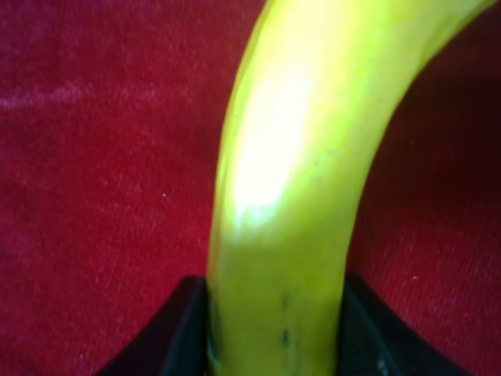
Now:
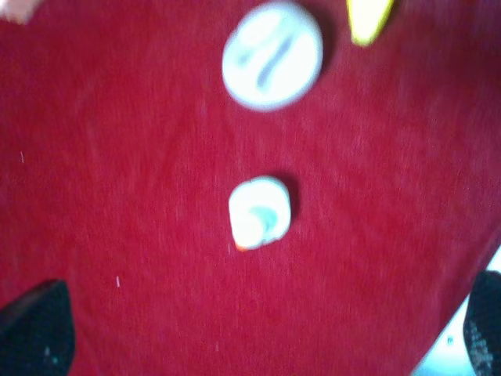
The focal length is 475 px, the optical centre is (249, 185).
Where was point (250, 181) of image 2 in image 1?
out of view
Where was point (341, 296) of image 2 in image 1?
out of view
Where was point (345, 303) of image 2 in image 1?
out of view
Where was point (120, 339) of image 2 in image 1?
out of view
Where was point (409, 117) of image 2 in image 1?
out of view
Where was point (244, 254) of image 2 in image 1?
out of view
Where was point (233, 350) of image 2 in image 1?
out of view
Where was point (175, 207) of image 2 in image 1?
out of view
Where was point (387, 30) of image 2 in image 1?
out of view
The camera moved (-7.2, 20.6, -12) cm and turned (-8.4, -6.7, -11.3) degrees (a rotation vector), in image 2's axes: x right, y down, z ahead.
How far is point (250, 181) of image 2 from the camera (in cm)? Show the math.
Same point in image 1: out of view, so can't triangulate
Depth by eye ≈ 36.9 cm
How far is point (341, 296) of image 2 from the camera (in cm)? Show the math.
Same point in image 1: out of view, so can't triangulate
Depth by eye ≈ 38.0 cm
